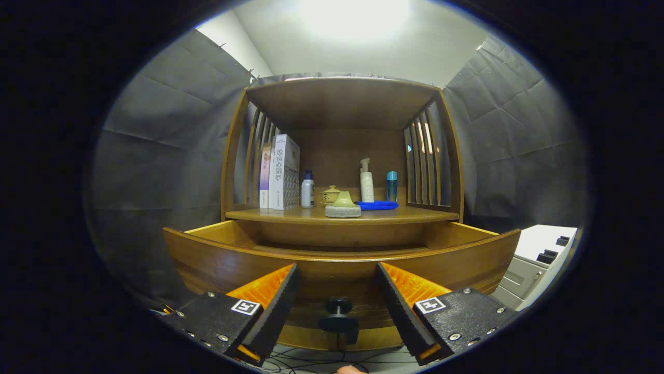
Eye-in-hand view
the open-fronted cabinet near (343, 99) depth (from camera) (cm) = 40.3
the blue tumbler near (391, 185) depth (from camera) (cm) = 52.6
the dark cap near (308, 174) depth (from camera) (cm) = 50.0
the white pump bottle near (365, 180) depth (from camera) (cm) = 53.9
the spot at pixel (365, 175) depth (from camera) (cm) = 54.2
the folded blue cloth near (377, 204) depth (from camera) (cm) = 46.2
